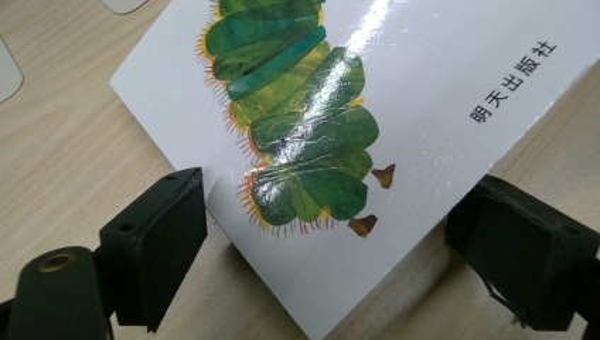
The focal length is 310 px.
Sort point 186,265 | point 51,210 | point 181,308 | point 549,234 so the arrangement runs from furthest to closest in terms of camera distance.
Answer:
point 51,210 → point 181,308 → point 186,265 → point 549,234

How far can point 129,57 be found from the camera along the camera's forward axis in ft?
0.394

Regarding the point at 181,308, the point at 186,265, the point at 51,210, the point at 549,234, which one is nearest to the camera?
the point at 549,234

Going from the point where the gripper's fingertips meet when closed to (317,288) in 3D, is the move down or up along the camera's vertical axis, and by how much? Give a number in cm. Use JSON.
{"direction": "down", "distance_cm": 2.2}

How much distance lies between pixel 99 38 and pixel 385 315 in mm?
193

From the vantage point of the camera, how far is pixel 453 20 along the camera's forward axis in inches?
3.38

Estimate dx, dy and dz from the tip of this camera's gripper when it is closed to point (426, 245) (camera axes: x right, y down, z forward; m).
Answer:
(0.032, 0.017, -0.012)

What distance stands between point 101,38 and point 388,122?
0.169m

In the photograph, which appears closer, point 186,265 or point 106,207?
point 186,265

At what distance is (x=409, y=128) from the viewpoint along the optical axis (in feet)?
0.247

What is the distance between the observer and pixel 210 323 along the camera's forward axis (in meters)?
0.101

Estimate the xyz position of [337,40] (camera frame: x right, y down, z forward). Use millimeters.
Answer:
(11, -37, 86)

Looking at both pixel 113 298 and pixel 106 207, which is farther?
pixel 106 207

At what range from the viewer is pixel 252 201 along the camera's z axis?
0.086 metres

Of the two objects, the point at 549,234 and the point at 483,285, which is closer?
the point at 549,234

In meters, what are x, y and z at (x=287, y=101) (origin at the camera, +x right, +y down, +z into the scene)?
(-0.003, -0.020, 0.088)

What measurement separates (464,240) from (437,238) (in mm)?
18

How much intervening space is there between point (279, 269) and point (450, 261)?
0.057 meters

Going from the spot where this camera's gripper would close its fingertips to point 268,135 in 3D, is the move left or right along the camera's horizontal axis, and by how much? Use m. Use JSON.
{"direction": "left", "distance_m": 0.019}

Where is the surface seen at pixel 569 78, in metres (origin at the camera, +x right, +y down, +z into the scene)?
(0.064, -0.022, 0.073)

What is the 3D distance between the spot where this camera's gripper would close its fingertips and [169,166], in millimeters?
66

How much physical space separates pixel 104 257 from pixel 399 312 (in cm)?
8.2

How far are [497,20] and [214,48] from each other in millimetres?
84

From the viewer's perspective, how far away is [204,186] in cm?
9.4

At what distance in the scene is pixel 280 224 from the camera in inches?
3.20

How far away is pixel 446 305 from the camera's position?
0.094 metres

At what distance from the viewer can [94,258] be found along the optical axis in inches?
2.37
